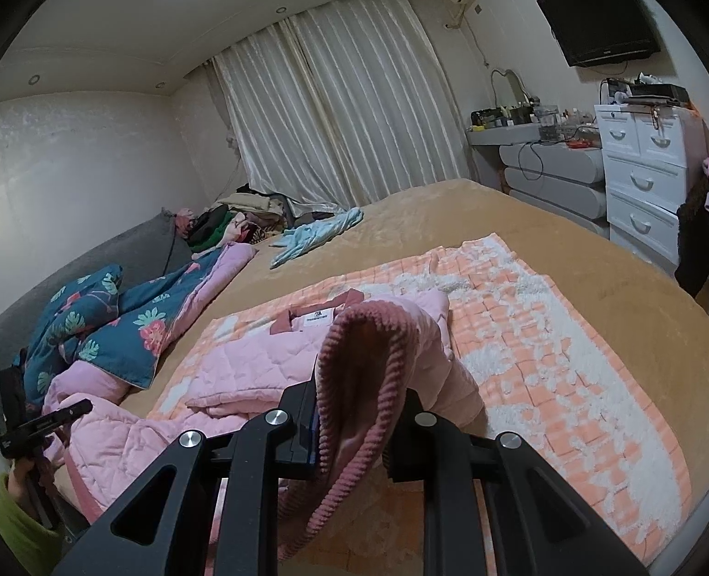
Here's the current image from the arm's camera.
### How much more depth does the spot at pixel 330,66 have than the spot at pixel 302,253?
0.87 m

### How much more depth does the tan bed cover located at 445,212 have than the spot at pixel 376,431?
0.99 m

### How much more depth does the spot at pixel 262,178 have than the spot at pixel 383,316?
2.57 m

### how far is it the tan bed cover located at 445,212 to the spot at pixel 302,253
0.65 m

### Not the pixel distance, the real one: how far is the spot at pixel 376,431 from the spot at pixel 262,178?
2.98 m

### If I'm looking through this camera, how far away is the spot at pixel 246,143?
2.50 m

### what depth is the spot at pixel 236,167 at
2.73 m

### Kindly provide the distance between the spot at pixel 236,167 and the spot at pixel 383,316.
3.25 m

